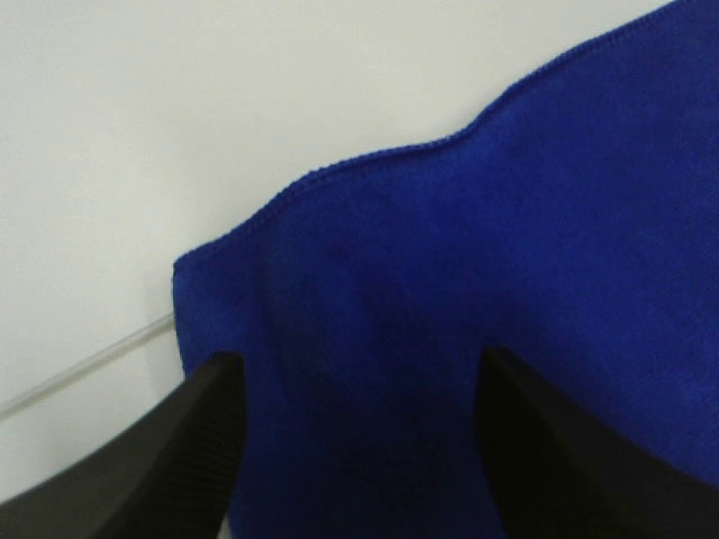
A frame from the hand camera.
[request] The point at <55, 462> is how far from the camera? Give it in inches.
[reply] around 6.0 in
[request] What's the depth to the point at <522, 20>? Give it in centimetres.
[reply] around 20.4 cm
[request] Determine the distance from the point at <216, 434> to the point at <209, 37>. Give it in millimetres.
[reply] around 166 mm
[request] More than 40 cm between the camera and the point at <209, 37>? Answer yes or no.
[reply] no
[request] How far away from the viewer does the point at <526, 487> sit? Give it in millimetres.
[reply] around 93 mm
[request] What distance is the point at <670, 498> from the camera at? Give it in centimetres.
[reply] around 6.7 cm
